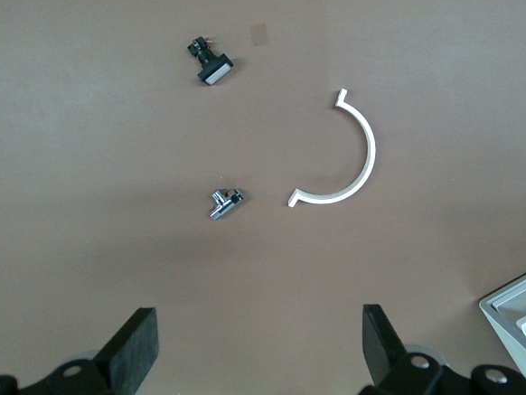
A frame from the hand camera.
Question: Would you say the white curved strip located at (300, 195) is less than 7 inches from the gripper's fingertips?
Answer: No.

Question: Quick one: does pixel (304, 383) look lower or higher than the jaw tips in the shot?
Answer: Lower.

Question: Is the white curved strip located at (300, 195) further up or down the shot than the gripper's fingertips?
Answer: Up.

